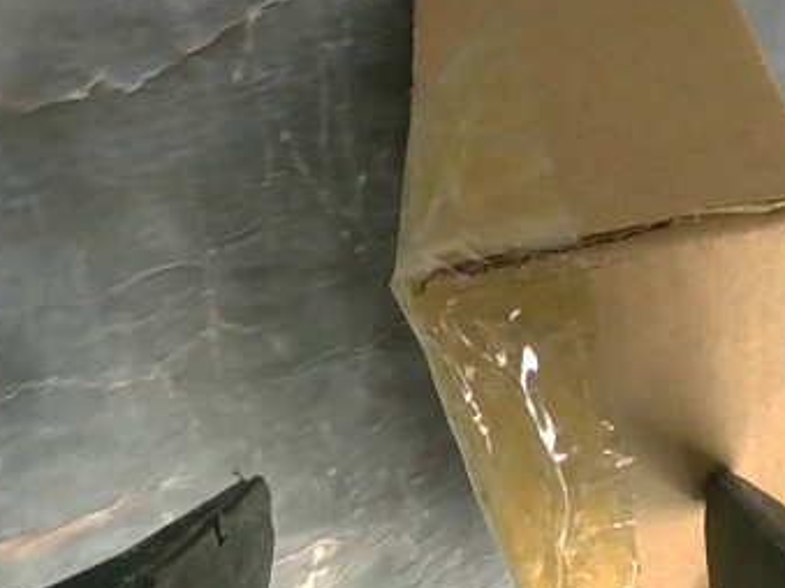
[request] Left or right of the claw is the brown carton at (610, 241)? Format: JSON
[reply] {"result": "right"}
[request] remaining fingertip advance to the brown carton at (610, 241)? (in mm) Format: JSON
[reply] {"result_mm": 8}
